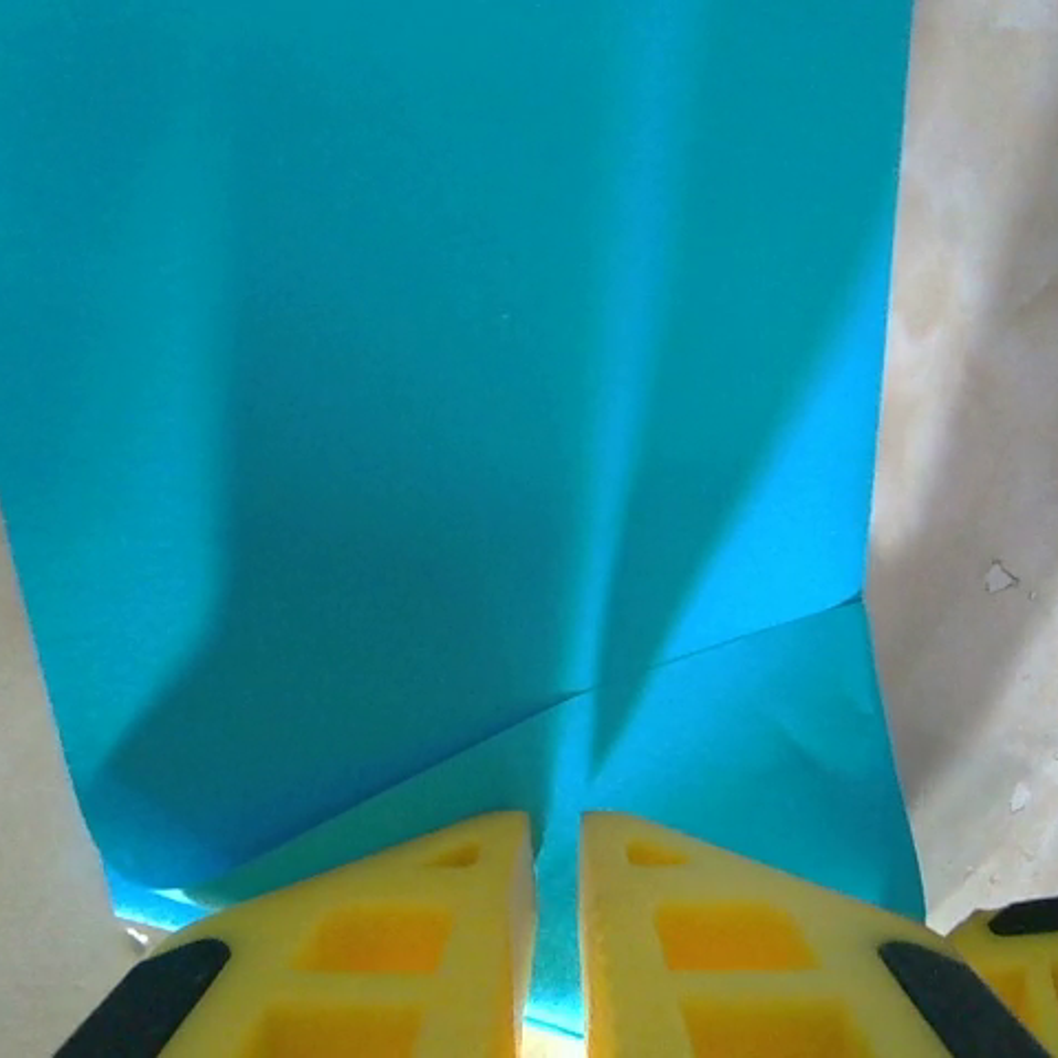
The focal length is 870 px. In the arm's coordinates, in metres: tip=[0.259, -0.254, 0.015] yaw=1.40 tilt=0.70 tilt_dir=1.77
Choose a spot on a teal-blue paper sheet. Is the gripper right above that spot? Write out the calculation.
Teal-blue paper sheet: at (422, 342)
Where the gripper would land: (543, 847)
Gap right in the image ≈ -0.014 m
Gap up in the image ≈ 0.054 m
Image right, in the arm's axes = (cos(yaw), sin(yaw)) = (cos(1.40), sin(1.40)) = (0.170, 0.985)
Image up, in the arm's axes = (-sin(yaw), cos(yaw)) = (-0.985, 0.170)
Move = gap right · image right + gap up · image up = -0.014 · (0.170, 0.985) + 0.054 · (-0.985, 0.170) = (-0.056, -0.005) m
Goal = tip + move = (0.259, -0.254) + (-0.056, -0.005) = (0.203, -0.259) m
Distance to move = √((-0.056)² + (-0.005)²) = 0.056 m
Lined up (within 0.02 m)? 0.056 ≥ 0.02, so no
